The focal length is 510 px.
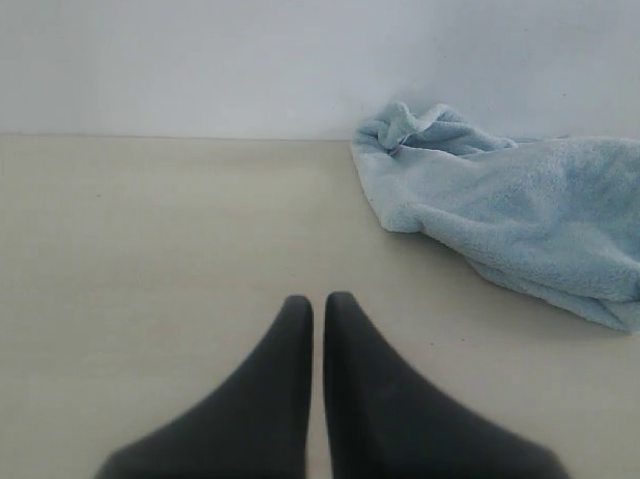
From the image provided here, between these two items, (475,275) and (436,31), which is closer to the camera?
(475,275)

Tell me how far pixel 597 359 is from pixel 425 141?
13.01 inches

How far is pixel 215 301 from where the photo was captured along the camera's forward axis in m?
0.404

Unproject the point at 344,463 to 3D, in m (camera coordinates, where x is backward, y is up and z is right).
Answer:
(-0.080, -0.034, 0.004)

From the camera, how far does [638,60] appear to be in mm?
615

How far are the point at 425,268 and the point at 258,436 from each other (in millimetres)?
400

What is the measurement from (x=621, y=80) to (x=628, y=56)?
30 millimetres

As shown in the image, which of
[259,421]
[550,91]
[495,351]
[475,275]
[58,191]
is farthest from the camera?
[550,91]

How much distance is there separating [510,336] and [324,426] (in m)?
0.159

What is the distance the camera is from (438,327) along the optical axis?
38.9 cm

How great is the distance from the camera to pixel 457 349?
1.216 ft

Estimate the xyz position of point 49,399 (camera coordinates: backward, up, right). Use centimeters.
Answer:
(-32.6, -10.0, -16.9)

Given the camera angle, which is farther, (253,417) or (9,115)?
(9,115)

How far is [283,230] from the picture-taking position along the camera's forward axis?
49.1cm

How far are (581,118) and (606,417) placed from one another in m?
0.459

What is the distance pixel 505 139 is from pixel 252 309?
1.385 ft

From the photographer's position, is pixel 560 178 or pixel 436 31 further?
pixel 436 31

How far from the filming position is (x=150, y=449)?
5.8 cm

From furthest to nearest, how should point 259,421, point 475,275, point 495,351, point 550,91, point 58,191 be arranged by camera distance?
1. point 550,91
2. point 58,191
3. point 475,275
4. point 495,351
5. point 259,421

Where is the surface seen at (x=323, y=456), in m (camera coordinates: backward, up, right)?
(-0.300, -0.125, 0.002)

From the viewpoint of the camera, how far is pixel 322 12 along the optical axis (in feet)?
1.883

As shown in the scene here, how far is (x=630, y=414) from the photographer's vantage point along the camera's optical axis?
0.330m

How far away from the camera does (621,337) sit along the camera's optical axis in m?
0.387
